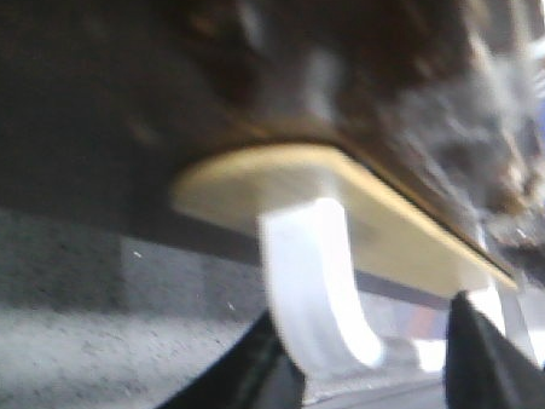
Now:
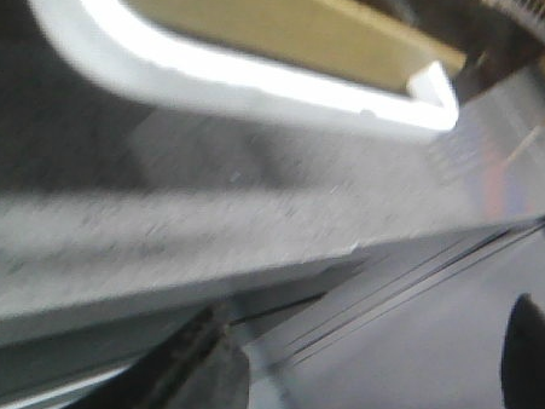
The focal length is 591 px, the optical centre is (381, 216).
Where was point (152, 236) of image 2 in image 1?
[140, 373]
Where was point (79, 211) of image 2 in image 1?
[78, 336]
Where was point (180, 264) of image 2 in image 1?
hidden
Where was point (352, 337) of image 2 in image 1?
out of view
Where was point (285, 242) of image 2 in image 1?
hidden
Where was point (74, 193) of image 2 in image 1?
[79, 313]
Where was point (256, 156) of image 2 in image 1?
[254, 285]
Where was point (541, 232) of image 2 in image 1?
hidden
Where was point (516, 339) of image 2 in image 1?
on the gripper
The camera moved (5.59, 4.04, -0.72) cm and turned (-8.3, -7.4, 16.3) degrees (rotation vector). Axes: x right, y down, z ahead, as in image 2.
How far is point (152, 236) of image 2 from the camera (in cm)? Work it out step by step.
Match in image 1: (140, 373)
Lens distortion: small
Corrected for the turn = (140, 373) rotated by (8.3, 7.4, -16.3) degrees = (268, 327)
Shift in x = 268 - 152 = 116 px
Pixels from centre = 268 - 381 = -113 px
Depth = (focal length · move right - pixels from centre · move ahead) / shift = (591 · 5.59 - (-113) · (-0.72)) / 116 = (3303.69 - 81.36) / 116 = 3222.33 / 116 = 27.8 cm
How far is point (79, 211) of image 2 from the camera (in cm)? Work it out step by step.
Match in image 1: (78, 336)
Lens distortion: small
Corrected for the turn = (78, 336) rotated by (8.3, 7.4, -16.3) degrees = (204, 309)
Shift in x = 204 - 79 = 125 px
Pixels from centre = 204 - 381 = -177 px
Depth = (focal length · move right - pixels from centre · move ahead) / shift = (591 · 5.59 - (-177) · (-0.72)) / 125 = (3303.69 - 127.44) / 125 = 3176.25 / 125 = 25.4 cm
